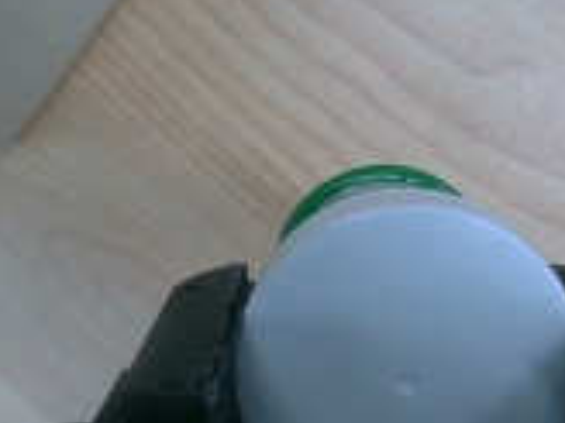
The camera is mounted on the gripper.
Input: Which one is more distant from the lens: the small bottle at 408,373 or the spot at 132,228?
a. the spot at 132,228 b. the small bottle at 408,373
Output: a. the spot at 132,228
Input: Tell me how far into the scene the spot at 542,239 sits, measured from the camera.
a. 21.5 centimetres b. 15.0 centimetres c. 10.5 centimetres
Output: a. 21.5 centimetres
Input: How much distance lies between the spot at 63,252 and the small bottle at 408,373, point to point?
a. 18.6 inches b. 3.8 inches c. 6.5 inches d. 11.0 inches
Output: c. 6.5 inches
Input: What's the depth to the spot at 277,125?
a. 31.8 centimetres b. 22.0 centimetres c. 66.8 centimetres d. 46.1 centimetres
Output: b. 22.0 centimetres
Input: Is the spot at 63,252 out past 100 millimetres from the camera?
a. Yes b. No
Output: a. Yes
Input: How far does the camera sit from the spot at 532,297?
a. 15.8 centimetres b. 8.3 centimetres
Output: b. 8.3 centimetres
